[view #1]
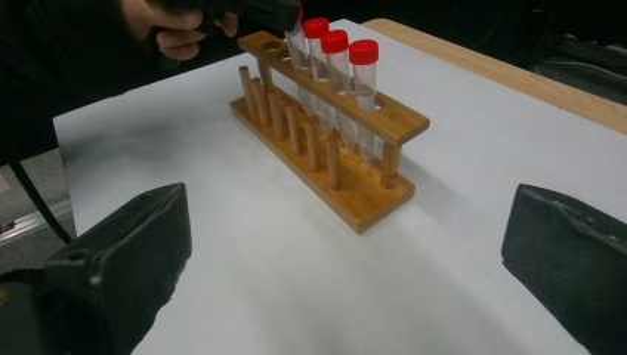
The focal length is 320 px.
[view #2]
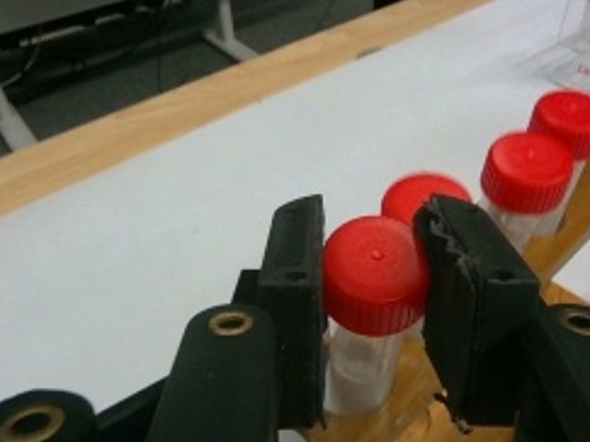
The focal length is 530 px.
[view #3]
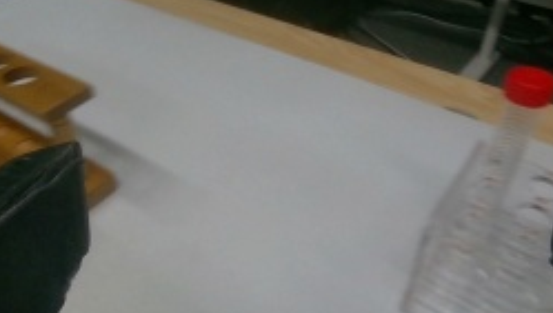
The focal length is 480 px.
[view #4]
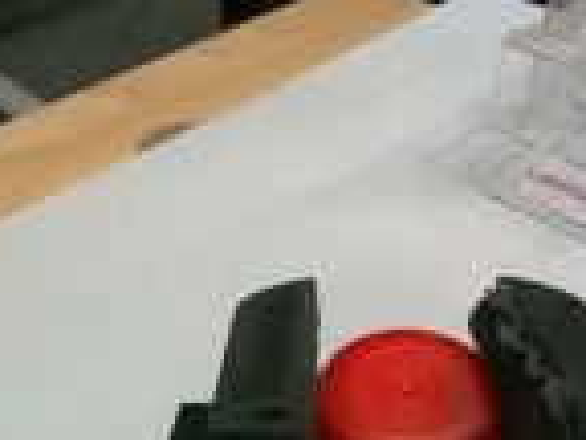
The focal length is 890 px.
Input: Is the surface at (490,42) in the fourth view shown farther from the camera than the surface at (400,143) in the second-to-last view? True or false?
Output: True.
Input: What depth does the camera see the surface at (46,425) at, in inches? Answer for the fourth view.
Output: ~10.9 inches.
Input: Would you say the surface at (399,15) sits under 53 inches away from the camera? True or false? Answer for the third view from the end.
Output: True.
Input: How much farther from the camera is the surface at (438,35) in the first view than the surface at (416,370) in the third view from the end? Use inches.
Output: 52.4 inches.
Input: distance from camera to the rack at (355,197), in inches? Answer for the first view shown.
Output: ~11.0 inches.
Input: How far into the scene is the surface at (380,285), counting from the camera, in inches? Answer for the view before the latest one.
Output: ~11.2 inches.
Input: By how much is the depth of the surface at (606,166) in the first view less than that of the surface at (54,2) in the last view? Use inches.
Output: 72.8 inches.
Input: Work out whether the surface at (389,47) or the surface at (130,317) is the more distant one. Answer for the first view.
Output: The surface at (389,47).
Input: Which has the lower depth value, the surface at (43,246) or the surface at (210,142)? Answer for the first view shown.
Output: The surface at (210,142).
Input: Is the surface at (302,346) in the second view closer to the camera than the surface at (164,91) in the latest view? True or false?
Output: True.
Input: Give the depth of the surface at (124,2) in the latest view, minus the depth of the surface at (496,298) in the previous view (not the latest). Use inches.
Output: 75.2 inches.
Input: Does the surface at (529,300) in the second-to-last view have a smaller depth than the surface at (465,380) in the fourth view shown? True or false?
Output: False.
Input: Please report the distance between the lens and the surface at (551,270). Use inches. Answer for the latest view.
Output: ~13.8 inches.
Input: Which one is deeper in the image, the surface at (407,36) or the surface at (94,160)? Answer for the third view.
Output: The surface at (407,36).
